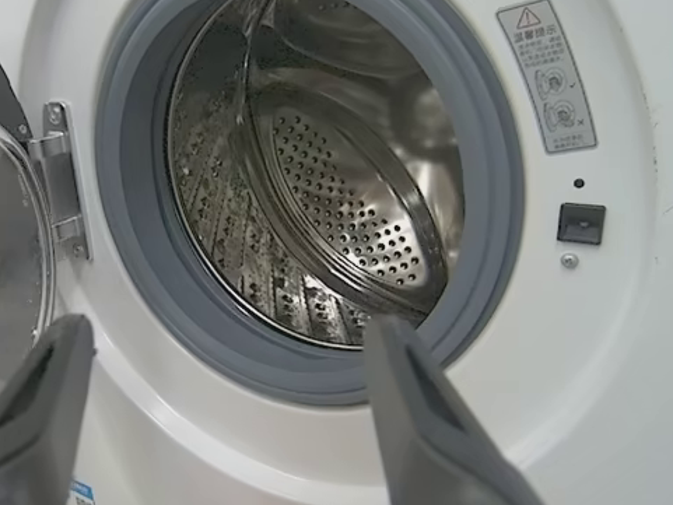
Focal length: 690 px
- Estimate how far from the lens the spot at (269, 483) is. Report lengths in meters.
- ~0.570 meters.
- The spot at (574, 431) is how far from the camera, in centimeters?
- ~43.1 centimeters.
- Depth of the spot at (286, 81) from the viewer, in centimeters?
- ~88.3 centimeters.
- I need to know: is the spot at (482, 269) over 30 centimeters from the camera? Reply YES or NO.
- YES.
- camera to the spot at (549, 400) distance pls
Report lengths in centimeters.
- ~44.9 centimeters.
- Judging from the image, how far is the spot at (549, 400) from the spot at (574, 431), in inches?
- ~1.0 inches.
